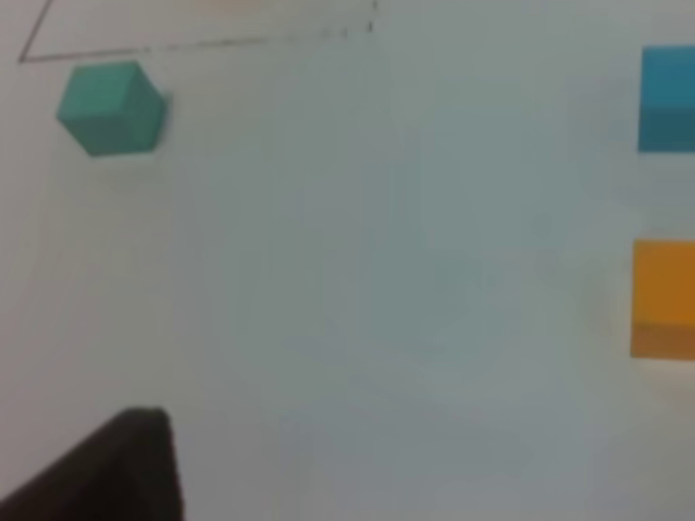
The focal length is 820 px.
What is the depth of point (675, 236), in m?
0.400
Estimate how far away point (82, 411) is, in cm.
39.8
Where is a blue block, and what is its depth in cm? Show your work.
Position in the image: (682, 99)
Endpoints: (681, 151), (684, 46)
Size in pixels = √((684 - 681)² + (151 - 46)²) = 105 px
Physical size ≈ 5.2 cm
Distance = focal length · physical size / size in pixels = 820 · 5.2 / 105 = 40.6 cm
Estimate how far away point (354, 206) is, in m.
0.441
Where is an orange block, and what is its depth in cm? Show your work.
Position in the image: (682, 299)
Endpoints: (682, 360), (686, 242)
Size in pixels = √((686 - 682)² + (360 - 242)²) = 118 px
Physical size ≈ 5.1 cm
Distance = focal length · physical size / size in pixels = 820 · 5.1 / 118 = 35.4 cm
